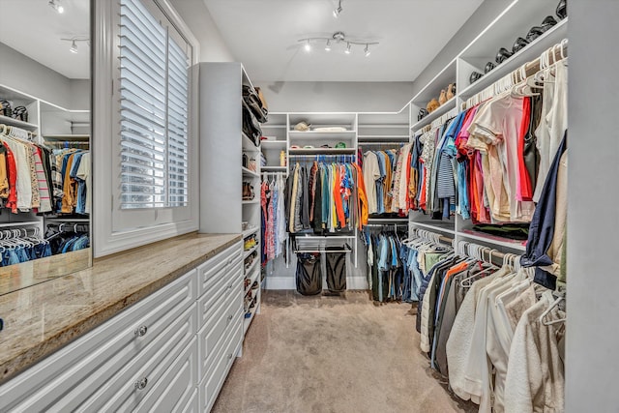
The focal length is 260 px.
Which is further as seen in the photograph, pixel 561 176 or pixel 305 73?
pixel 305 73

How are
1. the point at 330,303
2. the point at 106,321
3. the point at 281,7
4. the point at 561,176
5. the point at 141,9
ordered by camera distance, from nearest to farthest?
the point at 106,321
the point at 561,176
the point at 141,9
the point at 281,7
the point at 330,303

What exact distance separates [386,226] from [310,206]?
3.30ft

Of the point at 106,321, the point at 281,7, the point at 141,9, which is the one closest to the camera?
the point at 106,321

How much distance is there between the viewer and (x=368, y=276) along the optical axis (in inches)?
127

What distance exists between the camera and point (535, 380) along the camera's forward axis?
1051 millimetres

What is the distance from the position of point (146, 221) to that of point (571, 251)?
5.76ft

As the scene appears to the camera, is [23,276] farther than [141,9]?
No

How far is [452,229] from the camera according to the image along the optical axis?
2.15 meters

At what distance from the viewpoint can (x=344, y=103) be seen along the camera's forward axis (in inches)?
133

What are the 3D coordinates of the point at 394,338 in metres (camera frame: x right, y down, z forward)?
(0.72, 1.12, 2.19)

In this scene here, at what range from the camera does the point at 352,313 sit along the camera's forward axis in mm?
2641

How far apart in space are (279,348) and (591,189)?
2.08 metres

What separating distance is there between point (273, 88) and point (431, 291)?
2.94 meters

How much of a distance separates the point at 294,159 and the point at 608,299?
3004 millimetres

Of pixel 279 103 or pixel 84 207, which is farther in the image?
pixel 279 103

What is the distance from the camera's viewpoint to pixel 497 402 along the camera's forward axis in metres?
1.21

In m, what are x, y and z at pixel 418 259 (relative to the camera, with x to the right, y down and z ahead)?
(0.95, 0.47, 2.26)

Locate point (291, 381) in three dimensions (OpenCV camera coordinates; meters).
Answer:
(-0.12, 1.14, 1.67)

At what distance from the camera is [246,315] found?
7.21ft

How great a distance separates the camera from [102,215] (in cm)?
118

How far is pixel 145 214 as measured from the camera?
1474mm

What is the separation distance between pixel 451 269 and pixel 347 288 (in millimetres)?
1856
